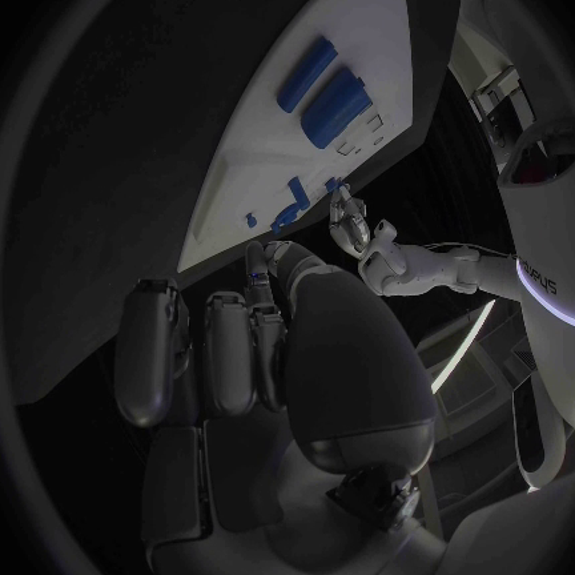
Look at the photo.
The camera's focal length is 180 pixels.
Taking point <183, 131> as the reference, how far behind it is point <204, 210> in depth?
0.072 meters
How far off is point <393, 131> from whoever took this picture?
0.261 meters
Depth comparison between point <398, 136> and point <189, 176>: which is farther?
point <398, 136>
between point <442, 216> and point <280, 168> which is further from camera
point <442, 216>
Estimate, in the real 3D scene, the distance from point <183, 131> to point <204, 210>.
0.076 meters
